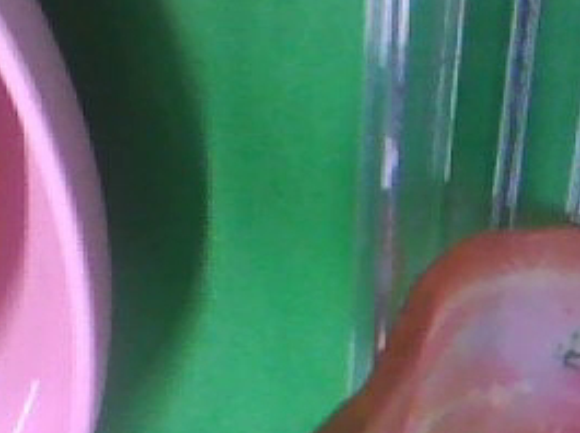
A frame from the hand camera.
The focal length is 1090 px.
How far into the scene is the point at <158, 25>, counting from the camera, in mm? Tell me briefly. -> Measured from the camera, the point at <158, 25> is 166 mm away.
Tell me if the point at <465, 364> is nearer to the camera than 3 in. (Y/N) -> N.
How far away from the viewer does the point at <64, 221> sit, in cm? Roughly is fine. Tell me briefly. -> The range from the camera to the point at <64, 221> is 14 cm.
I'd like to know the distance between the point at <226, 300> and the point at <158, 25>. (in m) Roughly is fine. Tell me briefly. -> The point at <226, 300> and the point at <158, 25> are 0.05 m apart.
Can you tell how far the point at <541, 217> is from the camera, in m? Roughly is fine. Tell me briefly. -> The range from the camera to the point at <541, 217> is 0.17 m.
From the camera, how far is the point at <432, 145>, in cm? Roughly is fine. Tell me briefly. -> The range from the camera to the point at <432, 145> is 17 cm.
